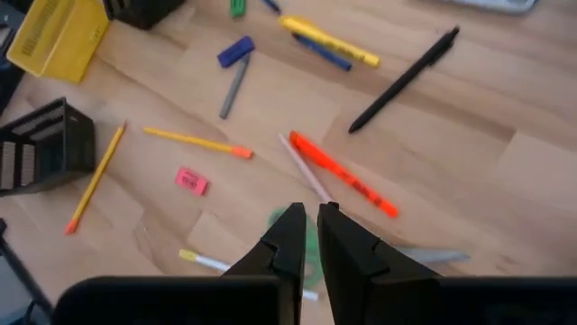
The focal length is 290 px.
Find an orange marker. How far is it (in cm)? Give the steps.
Pixel: (303, 144)
Edge pixels: (290, 135), (396, 216)
Span in the image = √((396 − 290)² + (216 − 135)²) = 133 px
Physical span ≈ 13.8 cm
Depth = focal length × physical span ÷ span in the image = 290 × 13.8 ÷ 133 = 30.1 cm
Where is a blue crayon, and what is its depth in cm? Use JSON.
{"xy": [315, 46], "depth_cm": 33.7}
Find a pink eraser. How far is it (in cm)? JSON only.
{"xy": [191, 181], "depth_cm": 36.1}
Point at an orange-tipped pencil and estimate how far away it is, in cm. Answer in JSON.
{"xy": [73, 225], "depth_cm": 42.1}
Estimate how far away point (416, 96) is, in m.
0.292
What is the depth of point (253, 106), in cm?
35.6
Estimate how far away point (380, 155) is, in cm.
29.3
